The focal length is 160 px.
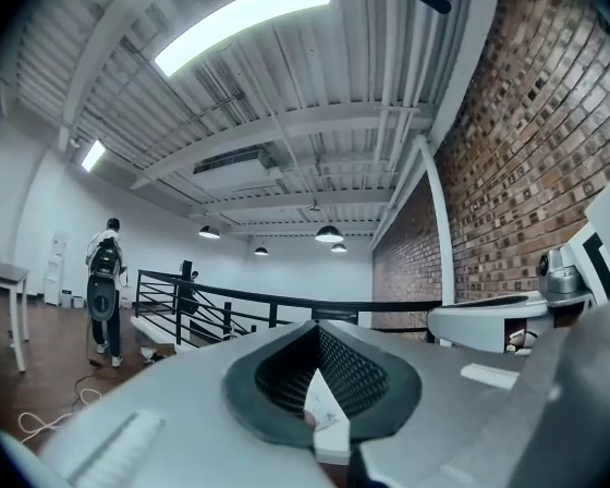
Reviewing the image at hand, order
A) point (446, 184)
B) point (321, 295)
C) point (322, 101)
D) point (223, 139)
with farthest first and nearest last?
point (321, 295) > point (223, 139) > point (322, 101) > point (446, 184)

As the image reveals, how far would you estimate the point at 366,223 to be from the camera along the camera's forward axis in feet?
15.841

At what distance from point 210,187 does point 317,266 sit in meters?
4.120

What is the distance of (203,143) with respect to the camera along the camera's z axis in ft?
6.382

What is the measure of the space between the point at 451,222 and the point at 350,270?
454.1 centimetres

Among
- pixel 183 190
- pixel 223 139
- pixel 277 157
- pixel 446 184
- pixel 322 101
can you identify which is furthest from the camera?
pixel 183 190

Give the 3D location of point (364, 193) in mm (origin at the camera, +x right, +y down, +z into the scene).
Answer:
(1229, -1063, 3215)

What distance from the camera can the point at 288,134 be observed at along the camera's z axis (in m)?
1.660

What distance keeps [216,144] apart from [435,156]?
2.610 m

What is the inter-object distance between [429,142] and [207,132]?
2827 mm

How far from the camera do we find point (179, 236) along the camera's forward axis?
13.001ft

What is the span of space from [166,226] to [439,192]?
532.6 centimetres

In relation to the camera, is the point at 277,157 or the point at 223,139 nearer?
the point at 223,139

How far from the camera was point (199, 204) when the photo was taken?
420.6 centimetres

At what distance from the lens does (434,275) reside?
4.815ft

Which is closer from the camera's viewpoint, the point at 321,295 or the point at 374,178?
the point at 374,178

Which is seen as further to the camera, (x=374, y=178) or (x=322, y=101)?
(x=374, y=178)

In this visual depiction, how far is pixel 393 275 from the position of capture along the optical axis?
3.167 m

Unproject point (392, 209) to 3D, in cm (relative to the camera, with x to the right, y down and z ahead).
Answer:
(178.8, -70.7, 306.3)

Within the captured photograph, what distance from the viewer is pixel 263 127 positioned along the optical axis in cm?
165.7

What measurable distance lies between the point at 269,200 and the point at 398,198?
106.97 inches

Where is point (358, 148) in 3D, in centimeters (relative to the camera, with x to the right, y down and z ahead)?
(77.3, -140.2, 213.1)

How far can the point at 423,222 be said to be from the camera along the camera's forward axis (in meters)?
1.789
